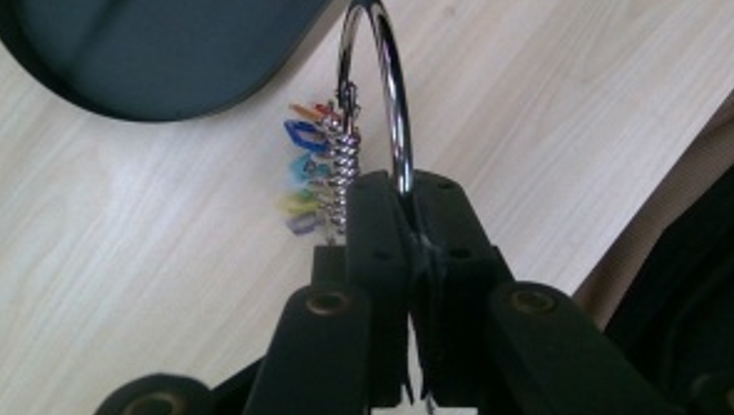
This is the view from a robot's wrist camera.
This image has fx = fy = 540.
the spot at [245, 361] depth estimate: 11.6 in
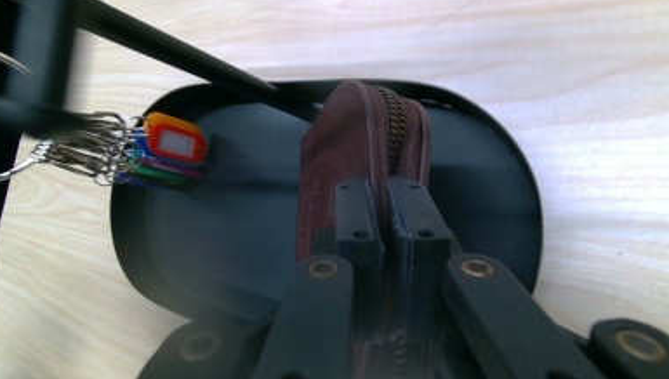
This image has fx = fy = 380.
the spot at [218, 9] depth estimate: 12.1 in
